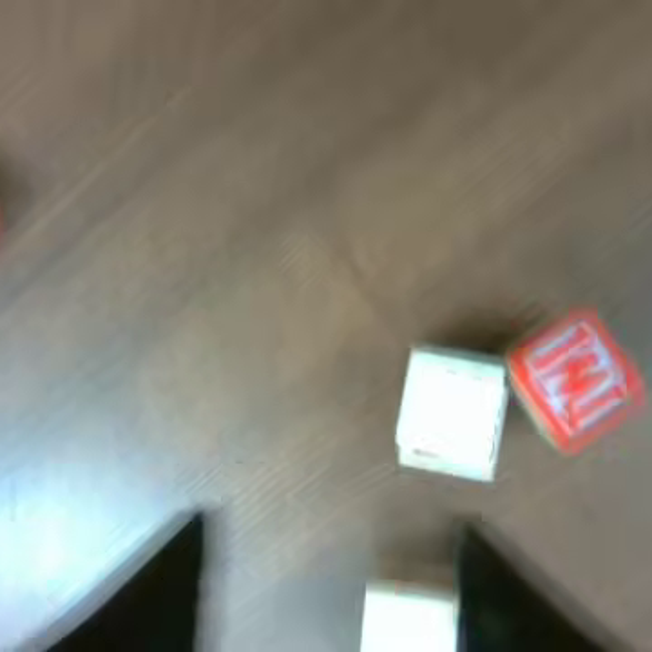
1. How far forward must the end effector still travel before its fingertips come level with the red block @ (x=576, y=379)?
84 mm
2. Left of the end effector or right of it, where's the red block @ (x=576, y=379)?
Right
